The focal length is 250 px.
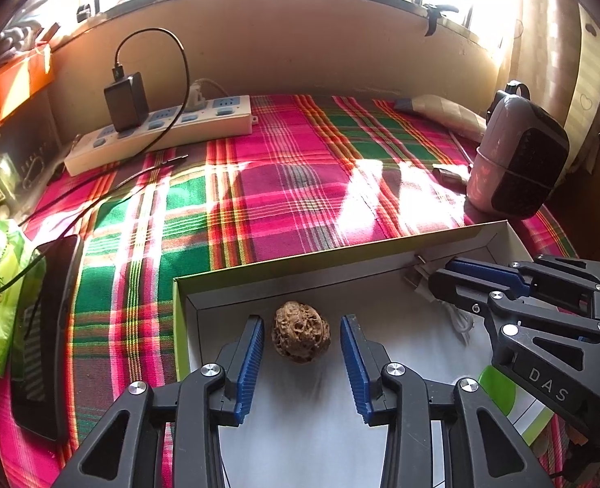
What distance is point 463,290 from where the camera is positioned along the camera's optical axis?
113 millimetres

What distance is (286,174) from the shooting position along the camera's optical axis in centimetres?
21.0

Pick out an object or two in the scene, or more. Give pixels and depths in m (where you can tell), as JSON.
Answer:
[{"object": "wrinkled brown walnut", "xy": [301, 337], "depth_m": 0.102}, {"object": "pink-and-black heater", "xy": [518, 172]}, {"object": "shallow white box", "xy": [261, 280], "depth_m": 0.125}, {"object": "phone", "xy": [44, 339]}, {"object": "white power strip", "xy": [207, 128], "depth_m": 0.240}, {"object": "plaid cloth", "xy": [302, 192], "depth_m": 0.202}]

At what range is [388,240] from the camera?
129 millimetres

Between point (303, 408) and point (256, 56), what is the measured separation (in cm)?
44.6

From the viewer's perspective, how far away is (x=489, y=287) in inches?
3.98

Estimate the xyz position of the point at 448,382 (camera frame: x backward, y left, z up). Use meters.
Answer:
(-0.113, -0.089, -0.081)

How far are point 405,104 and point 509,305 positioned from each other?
0.39 m

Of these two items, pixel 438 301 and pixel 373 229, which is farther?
pixel 373 229

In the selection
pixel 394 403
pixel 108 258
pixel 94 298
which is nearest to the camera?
pixel 394 403

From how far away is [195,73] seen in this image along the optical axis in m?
0.31

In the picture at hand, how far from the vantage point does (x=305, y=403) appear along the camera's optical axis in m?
0.11

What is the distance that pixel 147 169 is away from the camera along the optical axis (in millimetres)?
218

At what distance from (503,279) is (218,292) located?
160 millimetres

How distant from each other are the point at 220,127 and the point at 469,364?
30.8 centimetres

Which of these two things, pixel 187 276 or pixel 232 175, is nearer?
pixel 187 276

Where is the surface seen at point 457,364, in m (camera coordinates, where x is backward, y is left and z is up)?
(-0.120, -0.098, -0.073)

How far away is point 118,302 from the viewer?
0.428 ft
